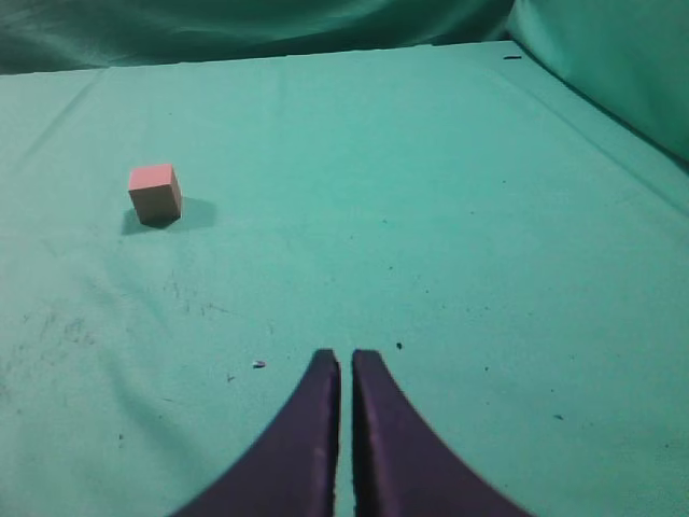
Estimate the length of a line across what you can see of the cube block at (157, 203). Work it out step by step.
Physical size: about 4.7 cm
Endpoints: (148, 166), (163, 225)
Apparent size = sqrt((163 - 148)^2 + (225 - 166)^2) = 61 px
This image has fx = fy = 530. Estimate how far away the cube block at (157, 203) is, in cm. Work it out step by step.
Depth = focal length * physical size / apparent size = 530 * 4.7 / 61 = 40.8 cm
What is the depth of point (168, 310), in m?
0.327
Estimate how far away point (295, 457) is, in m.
0.074
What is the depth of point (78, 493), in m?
0.237
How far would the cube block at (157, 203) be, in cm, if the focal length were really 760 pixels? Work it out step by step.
Depth = focal length * physical size / apparent size = 760 * 4.7 / 61 = 58.6 cm
